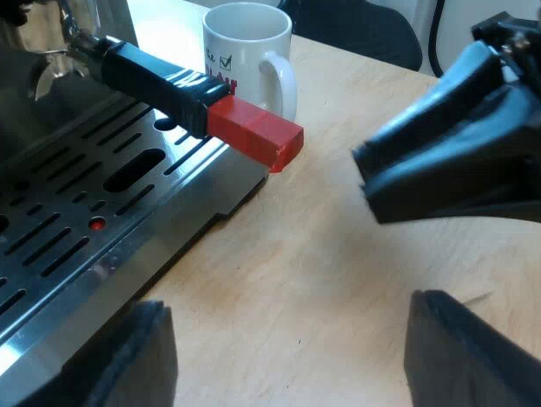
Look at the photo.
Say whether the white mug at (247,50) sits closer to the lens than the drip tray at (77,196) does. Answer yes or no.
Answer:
no
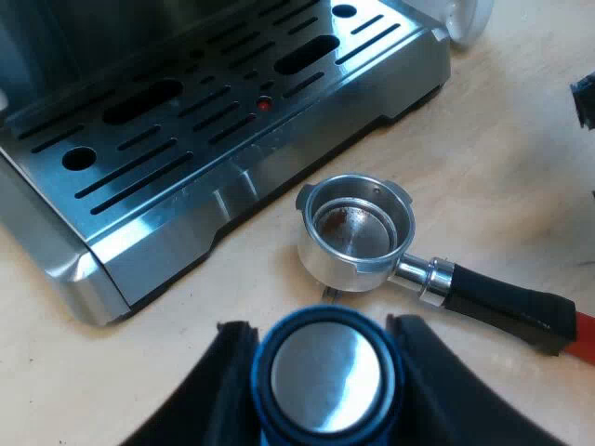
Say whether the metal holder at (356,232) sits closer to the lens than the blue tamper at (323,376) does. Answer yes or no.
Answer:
no
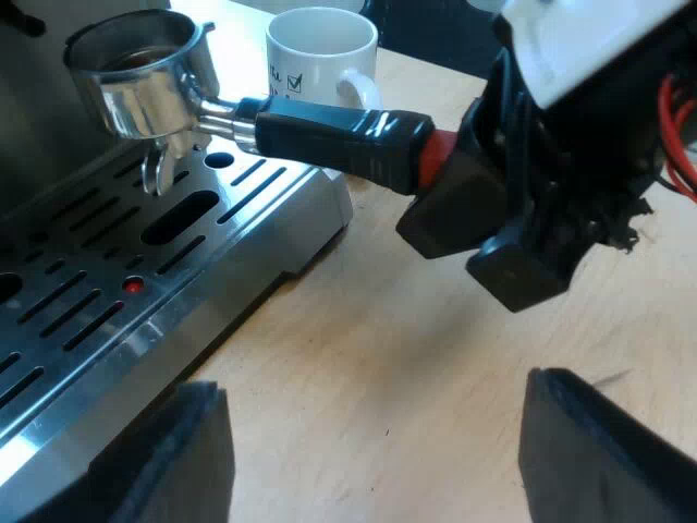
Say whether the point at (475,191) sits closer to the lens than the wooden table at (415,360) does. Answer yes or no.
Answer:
yes
